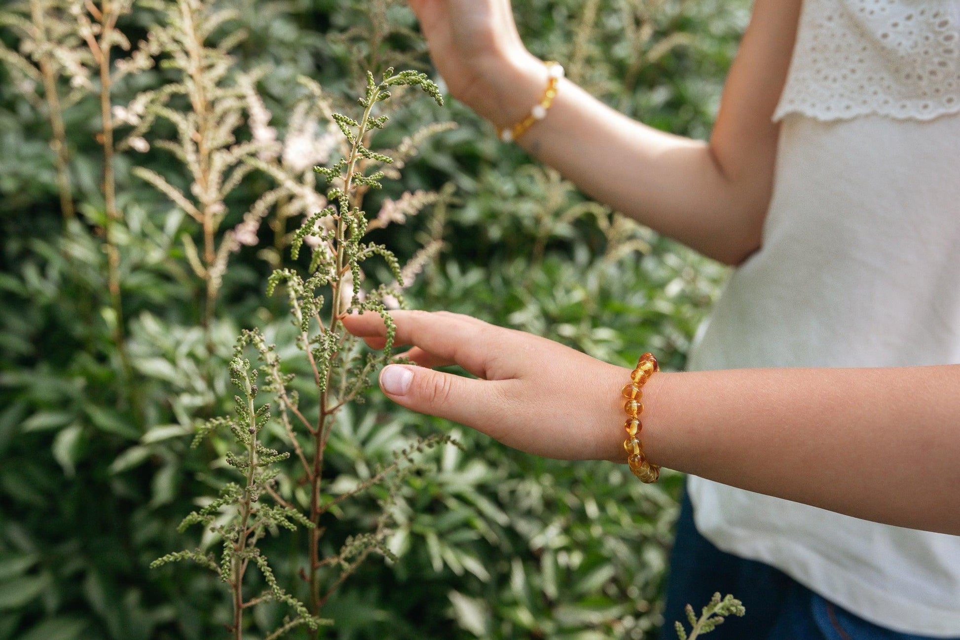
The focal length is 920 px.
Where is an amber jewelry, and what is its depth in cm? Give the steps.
Location: (635, 418)
Endpoints: (639, 476), (640, 356)
Span in the image = sqrt((640 - 639)^2 + (476 - 356)^2) = 120 px
True span: about 6.1 cm
Distance = focal length * true span / span in the image = 920 * 6.1 / 120 = 46.8 cm
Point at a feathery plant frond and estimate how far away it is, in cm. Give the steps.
Location: (245, 501)
Endpoints: (239, 636), (242, 336)
Span in the image = sqrt((242 - 239)^2 + (636 - 336)^2) = 300 px
True span: about 13.7 cm
Distance = focal length * true span / span in the image = 920 * 13.7 / 300 = 42.0 cm
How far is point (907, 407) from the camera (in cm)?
41.8
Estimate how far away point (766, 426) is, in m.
0.438
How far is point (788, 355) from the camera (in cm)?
66.2
